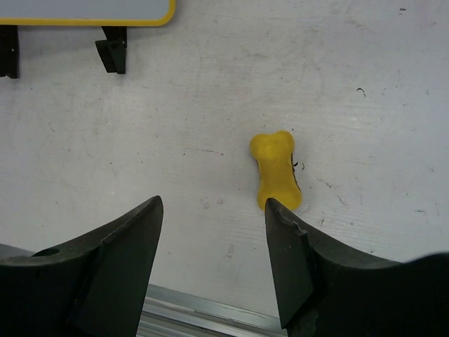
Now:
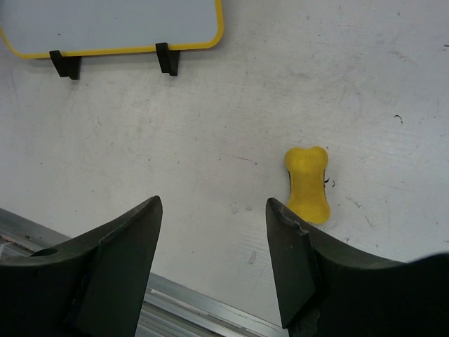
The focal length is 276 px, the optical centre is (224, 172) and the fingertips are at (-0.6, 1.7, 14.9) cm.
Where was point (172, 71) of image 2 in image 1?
[118, 70]
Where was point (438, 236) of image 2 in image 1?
[409, 206]
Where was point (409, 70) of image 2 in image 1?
[367, 39]
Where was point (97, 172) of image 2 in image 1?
[58, 182]
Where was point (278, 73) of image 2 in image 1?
[233, 55]
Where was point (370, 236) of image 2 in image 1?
[343, 215]
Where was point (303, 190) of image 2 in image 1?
[273, 177]
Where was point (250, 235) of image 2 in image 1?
[225, 229]
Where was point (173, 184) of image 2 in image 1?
[140, 186]
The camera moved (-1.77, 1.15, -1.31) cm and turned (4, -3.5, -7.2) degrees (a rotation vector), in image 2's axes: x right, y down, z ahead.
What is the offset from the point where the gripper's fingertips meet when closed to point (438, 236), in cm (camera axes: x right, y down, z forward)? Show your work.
Same point in image 1: (409, 206)
Lens distortion: small
Without the rotation = (409, 206) rotated by (-4, 3.5, 7.2) degrees = (430, 253)
Disparity in y = 253 − 236 = 17 px
Pixels from centre = 253 − 172 = 81 px
Depth = (focal length × move down − pixels from centre × move ahead) ÷ disparity = (276 × 1.15 − 81 × (-1.31)) ÷ 17 = (317.4 − (-106.11)) ÷ 17 = 423.51 ÷ 17 = 24.9 cm
Right of the camera ≈ 19.6 cm
Down from the camera ≈ 5.8 cm
From the fingertips = (right, down, depth) − fingertips = (19.6, 5.8, 24.9) − (-0.6, 1.7, 14.9) = (20.2, 4.1, 10.0) cm
Would closing now pinch that exact spot? no
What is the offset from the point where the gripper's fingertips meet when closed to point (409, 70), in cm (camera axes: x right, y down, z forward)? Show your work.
Same point in image 1: (367, 39)
Lens distortion: small
Without the rotation = (367, 39) rotated by (-4, 3.5, 7.2) degrees = (399, 78)
Disparity in x = 399 − 409 = -10 px
Pixels from centre = 399 − 224 = 175 px
Depth = (focal length × move right − pixels from centre × move ahead) ÷ disparity = (276 × (-1.77) − 175 × (-1.31)) ÷ (-10) = (-488.52 − (-229.25)) ÷ (-10) = -259.27 ÷ (-10) = 25.9 cm
Right of the camera ≈ 17.6 cm
Down from the camera ≈ -9.8 cm
From the fingertips = (right, down, depth) − fingertips = (17.6, -9.8, 25.9) − (-0.6, 1.7, 14.9) = (18.2, -11.5, 11.0) cm
Would closing now pinch that exact spot? no
